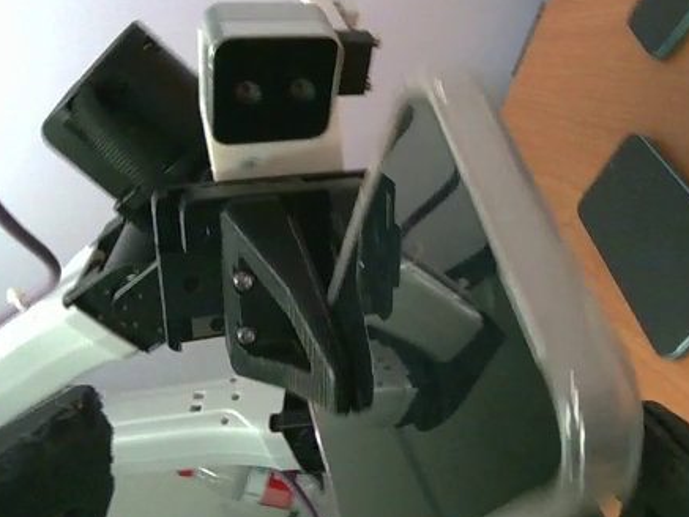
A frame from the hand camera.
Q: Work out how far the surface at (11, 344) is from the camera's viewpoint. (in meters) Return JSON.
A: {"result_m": 0.380}
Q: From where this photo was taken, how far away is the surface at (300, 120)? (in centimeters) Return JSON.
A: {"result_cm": 21.4}
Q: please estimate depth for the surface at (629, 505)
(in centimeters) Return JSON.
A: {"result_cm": 9.4}
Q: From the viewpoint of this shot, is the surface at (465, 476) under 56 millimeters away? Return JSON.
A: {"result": false}
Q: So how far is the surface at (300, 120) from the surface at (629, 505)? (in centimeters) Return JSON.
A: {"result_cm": 15.8}
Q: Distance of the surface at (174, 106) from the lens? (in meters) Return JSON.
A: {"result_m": 0.280}
